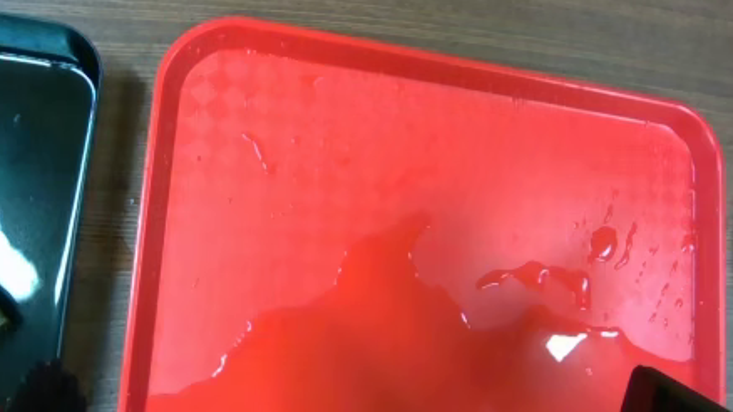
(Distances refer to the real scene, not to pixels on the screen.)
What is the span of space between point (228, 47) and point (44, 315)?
18.0cm

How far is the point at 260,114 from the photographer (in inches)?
12.76

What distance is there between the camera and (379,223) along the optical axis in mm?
340

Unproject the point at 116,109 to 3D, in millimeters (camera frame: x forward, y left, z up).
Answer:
(303, 142, 55)

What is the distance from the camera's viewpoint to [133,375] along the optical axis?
0.283 metres

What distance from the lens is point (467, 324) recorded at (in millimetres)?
353

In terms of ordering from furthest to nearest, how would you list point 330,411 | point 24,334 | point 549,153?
point 549,153 > point 330,411 > point 24,334

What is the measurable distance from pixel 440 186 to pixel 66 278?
0.225 metres

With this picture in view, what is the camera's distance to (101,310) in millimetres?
291

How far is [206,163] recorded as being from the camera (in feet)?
1.024

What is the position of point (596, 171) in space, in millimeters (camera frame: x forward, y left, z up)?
(392, -165, 25)

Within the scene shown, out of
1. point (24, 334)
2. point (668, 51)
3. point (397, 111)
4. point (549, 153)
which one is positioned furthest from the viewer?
point (668, 51)

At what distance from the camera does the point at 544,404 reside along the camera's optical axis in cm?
36.5

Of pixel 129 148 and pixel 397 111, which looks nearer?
pixel 129 148

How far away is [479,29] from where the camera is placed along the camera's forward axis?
377 mm

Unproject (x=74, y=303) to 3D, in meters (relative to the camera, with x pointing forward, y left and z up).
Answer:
(0.287, 0.158, -0.053)

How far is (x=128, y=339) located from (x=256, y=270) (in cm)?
7.7

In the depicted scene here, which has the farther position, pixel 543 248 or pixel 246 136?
pixel 543 248

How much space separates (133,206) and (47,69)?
88 mm

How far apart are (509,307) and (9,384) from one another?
294 mm

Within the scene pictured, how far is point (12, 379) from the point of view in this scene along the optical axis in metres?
0.274

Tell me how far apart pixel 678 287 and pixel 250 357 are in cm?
31.5
